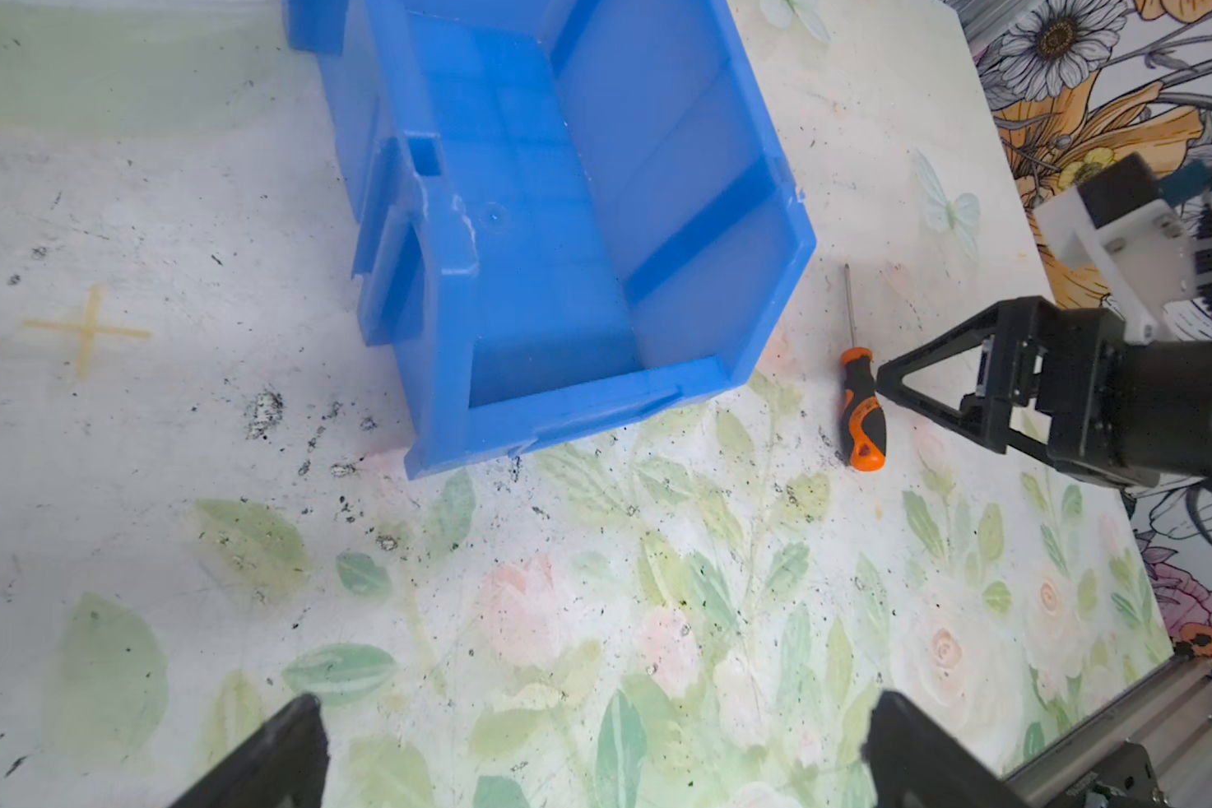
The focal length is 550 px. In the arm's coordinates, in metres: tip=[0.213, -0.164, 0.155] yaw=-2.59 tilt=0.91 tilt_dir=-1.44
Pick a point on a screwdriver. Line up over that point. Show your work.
Screwdriver: at (864, 437)
Going straight down, the gripper lands at: (421, 675)
Offset right in the picture ≈ 0.257 m
Offset up in the picture ≈ 0.121 m
Picture right, in the arm's axes = (cos(yaw), sin(yaw)) = (cos(-2.59), sin(-2.59)) = (-0.852, -0.524)
Picture up, in the arm's axes = (-sin(yaw), cos(yaw)) = (0.524, -0.852)
Move = offset right × picture right + offset up × picture up = 0.257 × (-0.852, -0.524) + 0.121 × (0.524, -0.852) = (-0.156, -0.238) m
New position = tip + move = (0.213, -0.164) + (-0.156, -0.238) = (0.057, -0.402) m
Length of the move = √((-0.156)² + (-0.238)²) = 0.285 m
Lined up before the move (within 0.02 m)? 0.285 ≥ 0.02, so no
